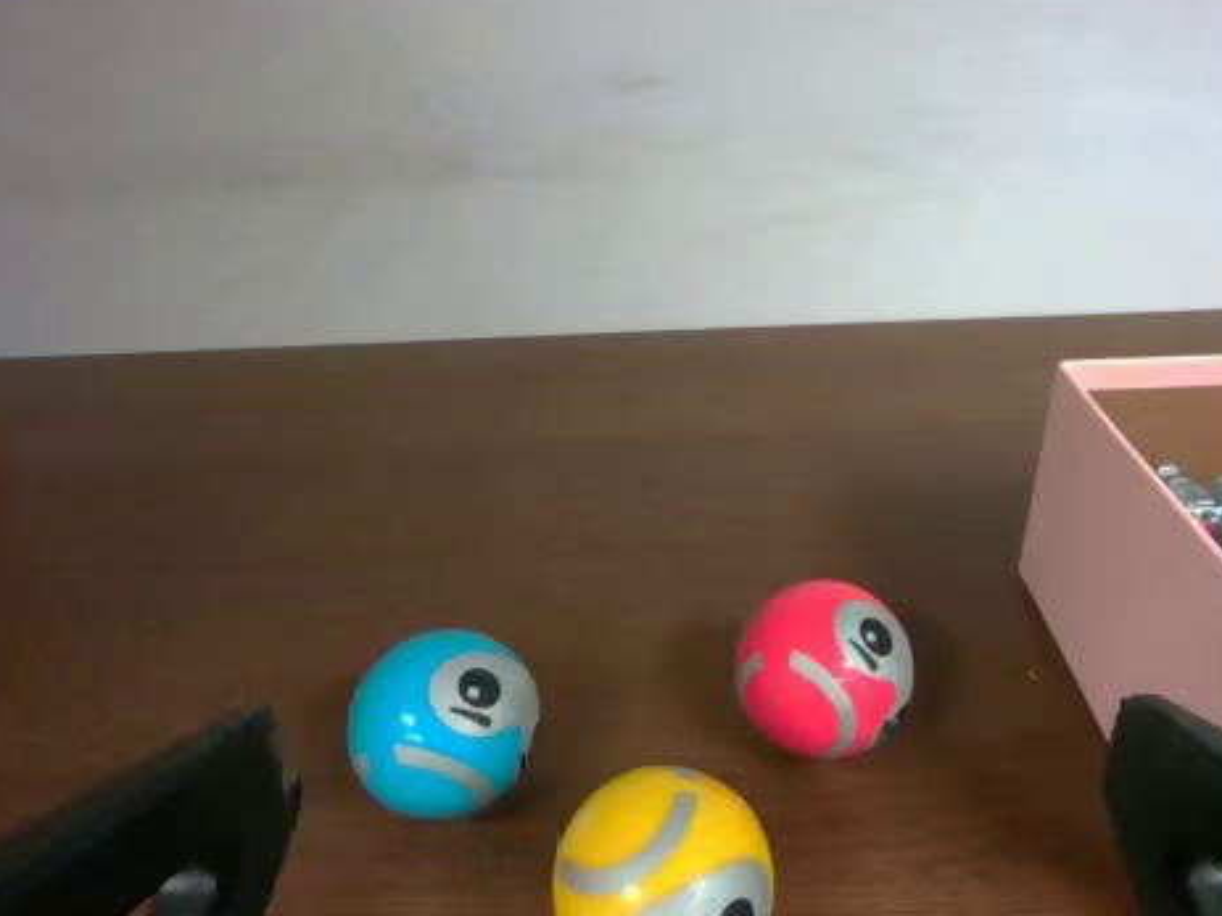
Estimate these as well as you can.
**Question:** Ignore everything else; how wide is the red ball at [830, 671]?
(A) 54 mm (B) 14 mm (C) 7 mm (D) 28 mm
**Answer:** A

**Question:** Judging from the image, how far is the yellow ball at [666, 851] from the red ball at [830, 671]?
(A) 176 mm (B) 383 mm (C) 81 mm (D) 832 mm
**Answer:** C

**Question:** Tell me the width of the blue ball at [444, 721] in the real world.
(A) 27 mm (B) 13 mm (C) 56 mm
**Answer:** C

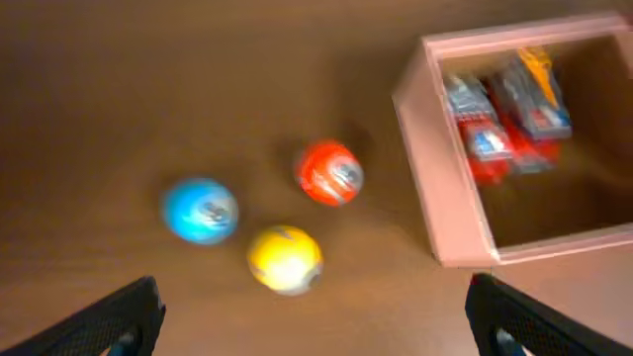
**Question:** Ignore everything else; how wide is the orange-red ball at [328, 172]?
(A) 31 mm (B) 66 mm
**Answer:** B

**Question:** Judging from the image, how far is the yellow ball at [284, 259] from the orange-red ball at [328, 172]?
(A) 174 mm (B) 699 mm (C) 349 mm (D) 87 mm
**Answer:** D

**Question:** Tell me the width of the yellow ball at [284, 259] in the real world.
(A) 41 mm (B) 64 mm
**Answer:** B

